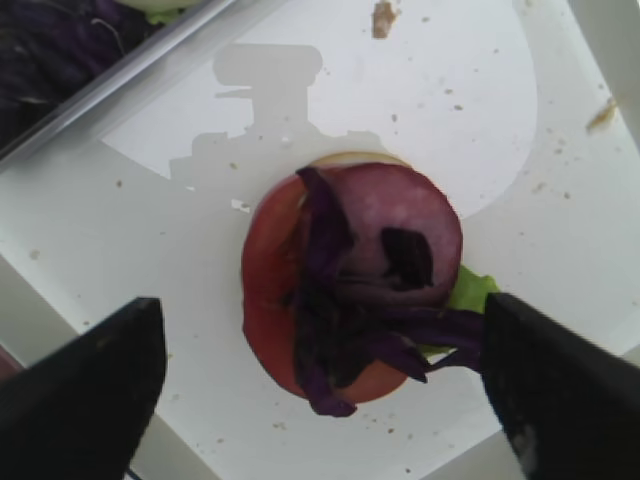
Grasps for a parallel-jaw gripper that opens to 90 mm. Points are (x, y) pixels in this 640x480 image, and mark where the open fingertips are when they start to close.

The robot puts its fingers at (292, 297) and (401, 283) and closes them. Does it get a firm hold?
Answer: No

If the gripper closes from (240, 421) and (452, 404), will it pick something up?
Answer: No

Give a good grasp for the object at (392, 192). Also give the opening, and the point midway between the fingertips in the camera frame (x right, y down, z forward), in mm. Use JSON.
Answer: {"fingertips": [[225, 299], [464, 282]], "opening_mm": 90, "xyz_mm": [10, 28, 184]}

